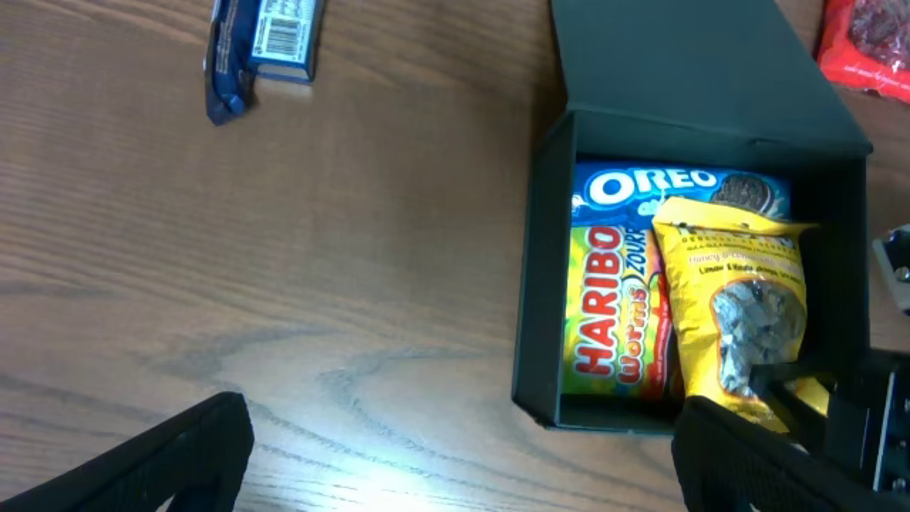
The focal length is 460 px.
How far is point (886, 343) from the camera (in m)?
0.363
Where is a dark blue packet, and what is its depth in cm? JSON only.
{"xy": [222, 71], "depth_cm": 29.6}
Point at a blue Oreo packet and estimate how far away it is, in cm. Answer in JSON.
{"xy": [620, 189], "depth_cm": 30.2}
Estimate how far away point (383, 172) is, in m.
0.330
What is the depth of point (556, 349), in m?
0.251
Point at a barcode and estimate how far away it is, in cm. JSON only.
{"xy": [282, 41], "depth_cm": 30.9}
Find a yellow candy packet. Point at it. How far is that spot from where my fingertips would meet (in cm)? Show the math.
Where the fingertips would meet: pixel (453, 420), depth ≈ 9.5 cm
Yellow candy packet: pixel (728, 248), depth ≈ 29.7 cm
Forward = object depth - fingertip depth = 29.7 - 9.5 = 20.2 cm
Right of the fingertips ≈ 17.6 cm
Down from the fingertips ≈ -3.9 cm
Distance = sqrt(forward^2 + right^2 + down^2) = sqrt(20.2^2 + 17.6^2 + (-3.9)^2) = 27.1 cm
